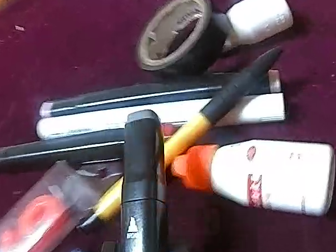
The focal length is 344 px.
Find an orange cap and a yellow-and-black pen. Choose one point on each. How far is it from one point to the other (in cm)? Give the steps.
Orange cap: pixel (198, 168), depth ~ 14.3 cm
Yellow-and-black pen: pixel (205, 121), depth ~ 15.1 cm
Difference in the image plane ~ 2.1 cm
Depth difference = 15.1 - 14.3 = 0.8 cm
Total distance = sqrt(difference in the image plane**2 + depth difference**2) = sqrt(2.1**2 + 0.8**2) = 2.2 cm
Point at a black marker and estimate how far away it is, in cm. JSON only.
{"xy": [141, 199], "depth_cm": 12.0}
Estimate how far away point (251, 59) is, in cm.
18.4
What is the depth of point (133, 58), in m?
0.225
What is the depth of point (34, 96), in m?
0.248
